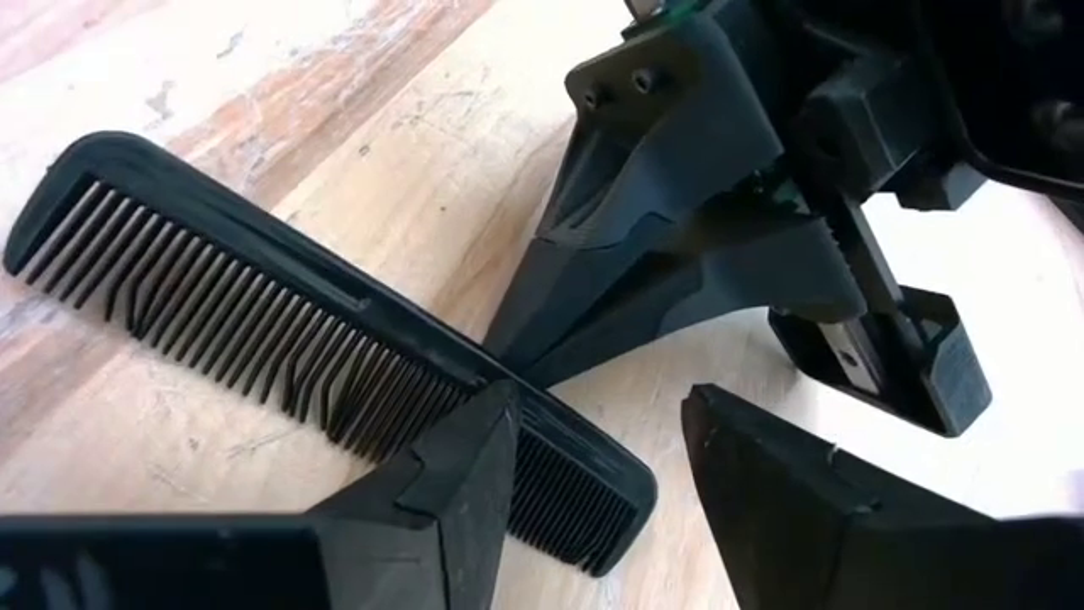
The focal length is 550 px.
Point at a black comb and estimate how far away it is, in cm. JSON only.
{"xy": [138, 239], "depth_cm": 9.7}
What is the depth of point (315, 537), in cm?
3.5
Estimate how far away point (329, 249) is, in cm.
11.2
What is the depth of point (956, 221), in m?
0.321
